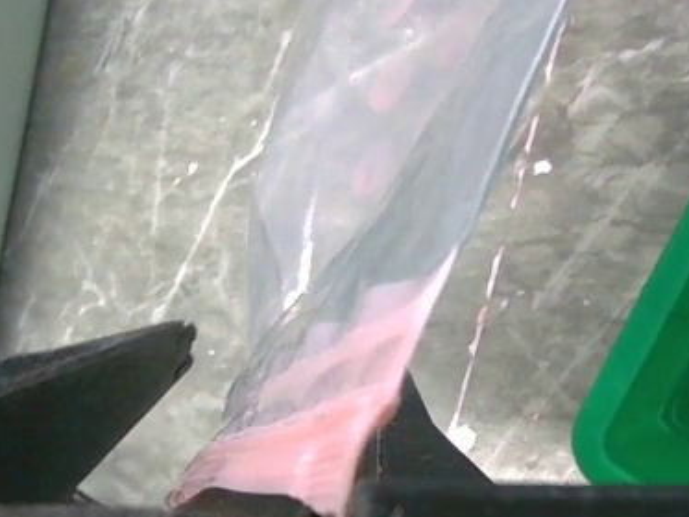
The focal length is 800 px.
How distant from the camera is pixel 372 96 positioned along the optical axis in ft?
1.275

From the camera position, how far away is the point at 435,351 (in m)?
0.365

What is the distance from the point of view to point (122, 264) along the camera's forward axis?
1.597ft

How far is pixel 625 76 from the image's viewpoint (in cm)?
32.1

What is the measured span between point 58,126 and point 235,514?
19.39 inches

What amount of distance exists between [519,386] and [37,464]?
217 mm

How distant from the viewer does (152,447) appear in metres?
0.468

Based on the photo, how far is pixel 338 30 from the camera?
400mm

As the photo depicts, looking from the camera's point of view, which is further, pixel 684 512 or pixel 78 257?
pixel 78 257

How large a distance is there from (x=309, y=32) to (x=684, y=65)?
0.613 ft

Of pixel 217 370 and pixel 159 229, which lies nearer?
pixel 217 370

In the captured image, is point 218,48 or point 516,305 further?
point 218,48

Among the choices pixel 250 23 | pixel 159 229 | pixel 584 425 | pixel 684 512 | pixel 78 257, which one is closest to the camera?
pixel 684 512

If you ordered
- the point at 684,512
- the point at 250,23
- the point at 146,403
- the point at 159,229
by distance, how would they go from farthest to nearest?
the point at 159,229 > the point at 250,23 > the point at 146,403 > the point at 684,512

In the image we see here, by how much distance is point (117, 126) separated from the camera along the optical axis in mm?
493

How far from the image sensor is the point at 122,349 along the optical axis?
7.43 inches

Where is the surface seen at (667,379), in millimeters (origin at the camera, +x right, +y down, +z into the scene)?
(120, 45, 287)

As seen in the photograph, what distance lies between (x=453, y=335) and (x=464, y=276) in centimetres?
2.7

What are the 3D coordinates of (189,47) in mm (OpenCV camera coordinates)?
(-86, -119, 461)

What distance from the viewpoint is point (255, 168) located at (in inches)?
16.96

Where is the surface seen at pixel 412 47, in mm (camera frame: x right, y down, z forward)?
(33, -99, 377)

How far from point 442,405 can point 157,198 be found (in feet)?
0.697

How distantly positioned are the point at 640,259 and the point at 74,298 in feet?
1.140
